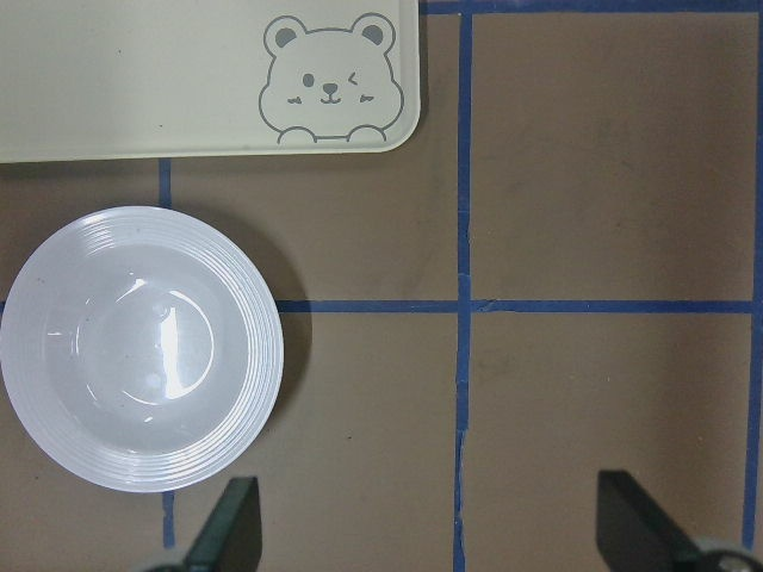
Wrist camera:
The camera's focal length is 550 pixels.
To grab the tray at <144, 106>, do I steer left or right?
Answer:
Left, that's it.
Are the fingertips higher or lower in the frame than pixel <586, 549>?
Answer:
The fingertips are higher in the frame.
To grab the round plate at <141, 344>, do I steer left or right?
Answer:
Left, that's it.
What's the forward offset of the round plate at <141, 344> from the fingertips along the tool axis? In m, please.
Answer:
Looks like 0.290 meters.
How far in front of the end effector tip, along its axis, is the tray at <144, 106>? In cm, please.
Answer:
It's 30.0 centimeters.
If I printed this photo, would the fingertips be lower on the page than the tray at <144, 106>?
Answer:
Yes.
